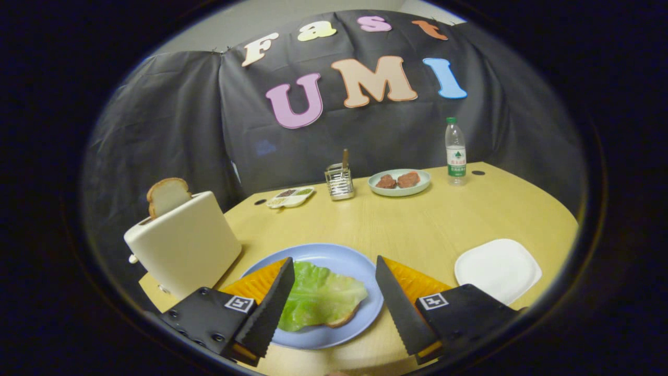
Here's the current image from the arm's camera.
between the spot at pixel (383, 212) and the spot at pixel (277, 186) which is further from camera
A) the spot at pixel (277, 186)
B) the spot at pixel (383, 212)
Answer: A
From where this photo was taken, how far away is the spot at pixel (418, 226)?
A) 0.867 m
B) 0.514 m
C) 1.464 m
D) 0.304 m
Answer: D
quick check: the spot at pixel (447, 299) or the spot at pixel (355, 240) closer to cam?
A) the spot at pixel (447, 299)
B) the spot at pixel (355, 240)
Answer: A
